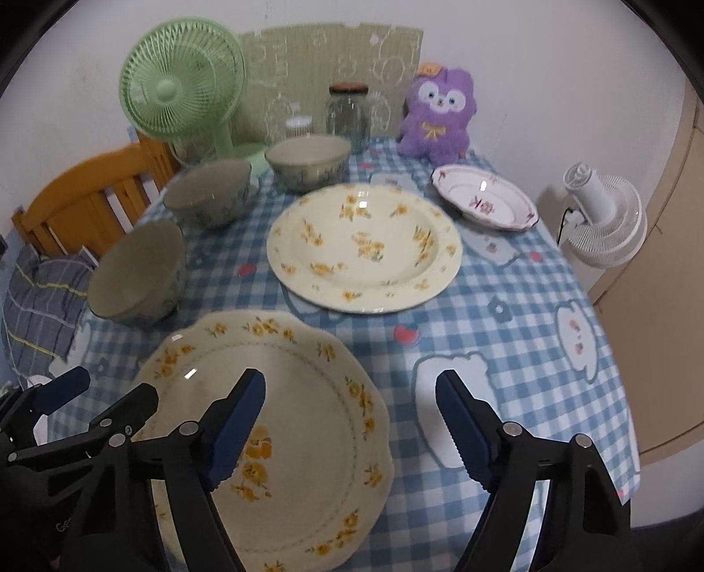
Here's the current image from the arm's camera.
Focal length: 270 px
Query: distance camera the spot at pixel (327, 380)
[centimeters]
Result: 19.8 cm
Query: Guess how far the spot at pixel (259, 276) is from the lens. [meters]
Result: 0.283 m
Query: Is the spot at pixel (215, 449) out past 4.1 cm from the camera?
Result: yes
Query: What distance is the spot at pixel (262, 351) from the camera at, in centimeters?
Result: 21.4 cm
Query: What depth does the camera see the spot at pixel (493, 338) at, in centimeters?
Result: 23.7 cm
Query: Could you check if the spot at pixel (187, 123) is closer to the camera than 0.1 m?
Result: no
